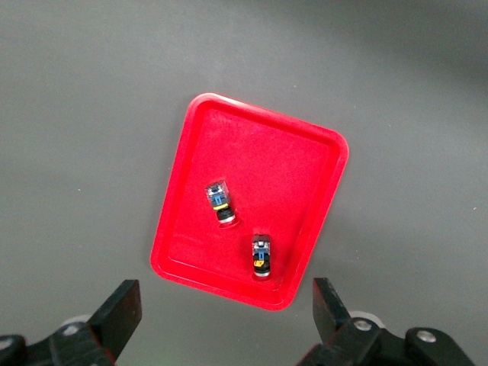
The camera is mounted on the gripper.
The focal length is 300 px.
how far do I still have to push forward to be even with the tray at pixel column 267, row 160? That'd be 34.5 cm.
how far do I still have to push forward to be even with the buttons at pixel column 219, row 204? That'd be 31.8 cm.
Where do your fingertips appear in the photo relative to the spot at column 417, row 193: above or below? The fingertips appear below the spot at column 417, row 193 in the photo.
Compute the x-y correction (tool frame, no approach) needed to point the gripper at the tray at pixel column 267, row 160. 4.5 cm right and 7.6 cm up, roughly.
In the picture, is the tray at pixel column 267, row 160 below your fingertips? No.
